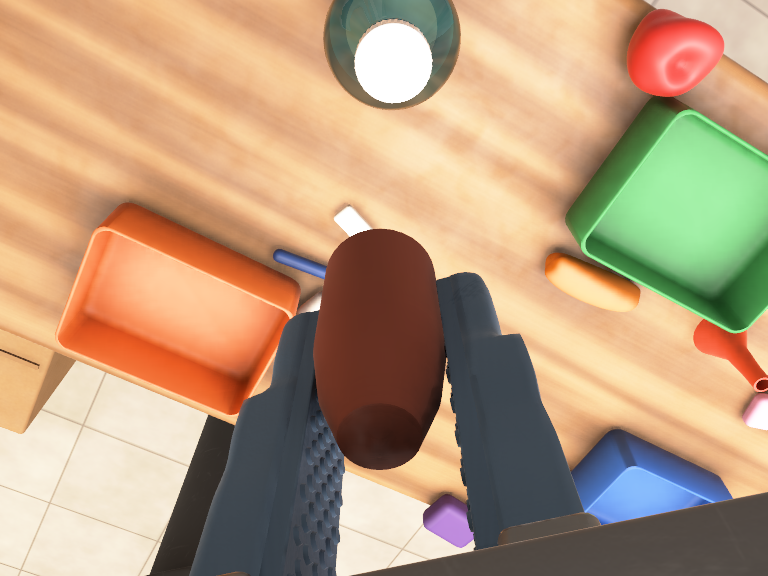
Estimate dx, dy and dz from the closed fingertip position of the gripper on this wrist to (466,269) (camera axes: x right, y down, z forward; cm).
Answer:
(6.7, -2.5, 39.7)

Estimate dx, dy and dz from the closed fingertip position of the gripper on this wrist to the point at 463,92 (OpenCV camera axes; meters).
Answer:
(0.056, -0.152, 0.328)

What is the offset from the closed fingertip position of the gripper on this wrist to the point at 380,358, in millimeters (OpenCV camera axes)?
(-2, 2, -44)

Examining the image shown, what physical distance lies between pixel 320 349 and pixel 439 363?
0.072 ft

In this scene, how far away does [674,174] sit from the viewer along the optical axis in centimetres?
50.8

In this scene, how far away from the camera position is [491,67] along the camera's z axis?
18.65 inches

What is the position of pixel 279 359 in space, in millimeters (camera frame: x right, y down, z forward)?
(-22, 15, 136)

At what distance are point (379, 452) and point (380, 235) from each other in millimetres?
57

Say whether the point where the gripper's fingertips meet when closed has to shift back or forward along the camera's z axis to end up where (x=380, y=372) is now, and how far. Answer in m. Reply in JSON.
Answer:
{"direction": "back", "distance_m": 0.046}

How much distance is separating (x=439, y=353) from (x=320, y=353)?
0.02 meters

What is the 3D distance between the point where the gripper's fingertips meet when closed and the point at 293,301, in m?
0.38

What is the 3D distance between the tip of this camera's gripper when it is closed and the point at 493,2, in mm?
370

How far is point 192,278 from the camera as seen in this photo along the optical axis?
0.55m

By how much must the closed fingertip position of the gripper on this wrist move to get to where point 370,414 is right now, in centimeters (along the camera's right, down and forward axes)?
(-0.4, 1.0, -5.0)

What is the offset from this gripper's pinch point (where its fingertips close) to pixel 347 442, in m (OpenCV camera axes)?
(-0.008, 0.015, -0.048)

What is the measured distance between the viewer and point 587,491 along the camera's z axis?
2.021 feet

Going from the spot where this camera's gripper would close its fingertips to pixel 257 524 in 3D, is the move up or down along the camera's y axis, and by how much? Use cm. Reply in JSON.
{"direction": "down", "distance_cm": 2.5}

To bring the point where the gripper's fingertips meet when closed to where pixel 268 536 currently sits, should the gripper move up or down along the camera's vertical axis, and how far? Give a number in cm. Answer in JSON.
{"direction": "down", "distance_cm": 2.6}

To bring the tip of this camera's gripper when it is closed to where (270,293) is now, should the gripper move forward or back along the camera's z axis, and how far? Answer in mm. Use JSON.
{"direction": "forward", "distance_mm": 358}

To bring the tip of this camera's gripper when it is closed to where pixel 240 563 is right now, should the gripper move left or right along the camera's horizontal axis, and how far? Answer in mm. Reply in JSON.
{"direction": "left", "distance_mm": 21}
